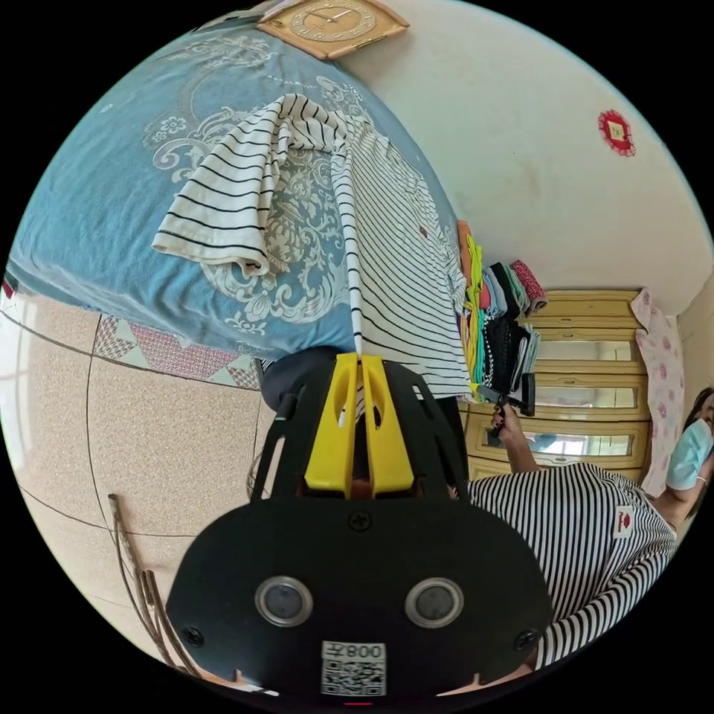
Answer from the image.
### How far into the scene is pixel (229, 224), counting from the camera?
6.7 inches

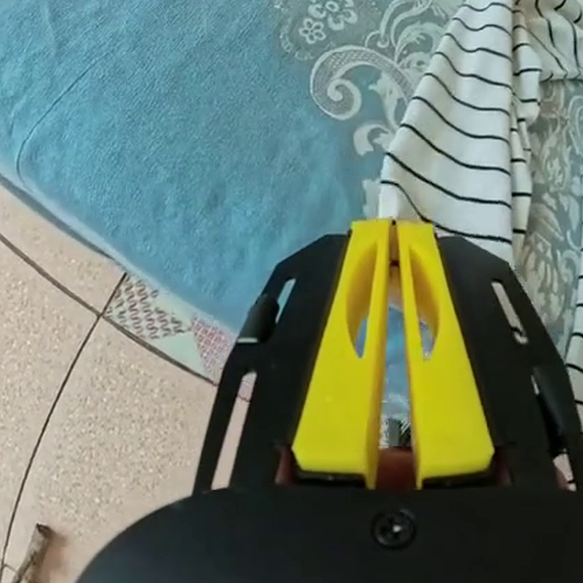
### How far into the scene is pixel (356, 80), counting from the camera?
9.3 inches

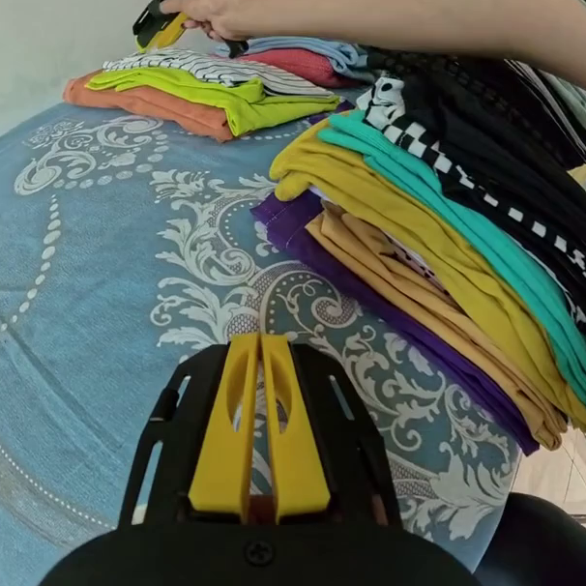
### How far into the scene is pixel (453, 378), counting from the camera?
8.9 inches

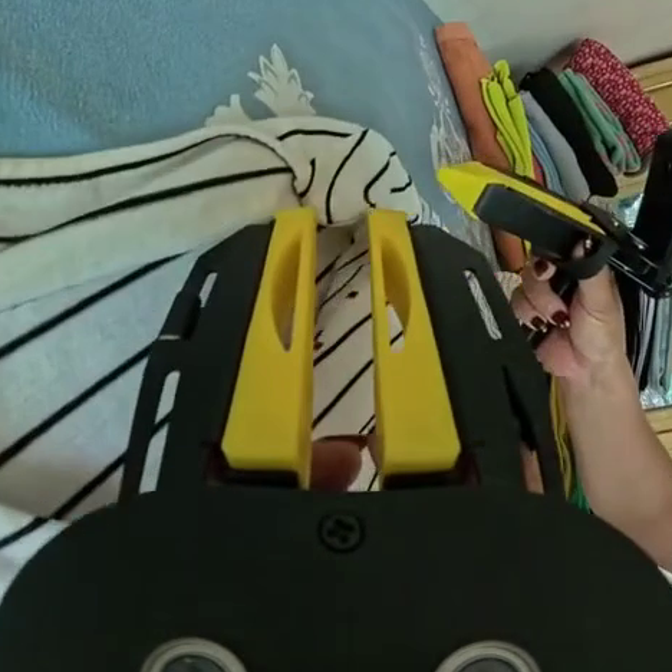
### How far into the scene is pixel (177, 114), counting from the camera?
6.0 inches

